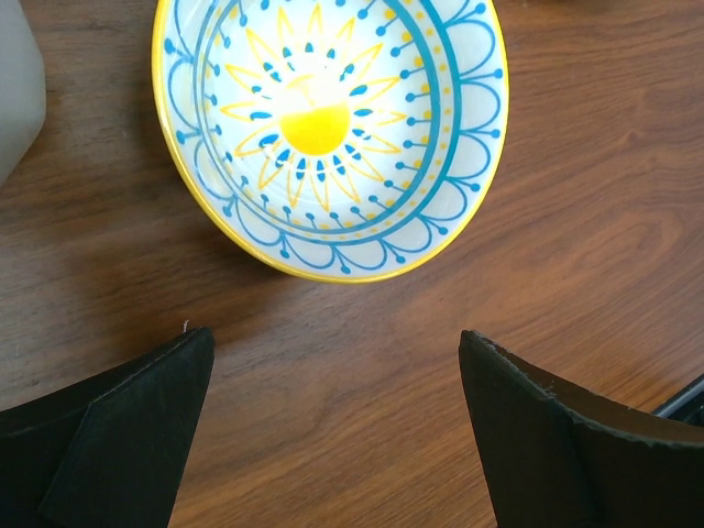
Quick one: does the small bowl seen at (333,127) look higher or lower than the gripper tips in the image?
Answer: In the image, the small bowl seen at (333,127) appears higher than the gripper tips.
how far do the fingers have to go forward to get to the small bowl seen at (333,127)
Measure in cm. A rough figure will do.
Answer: I'd say 8 centimetres.
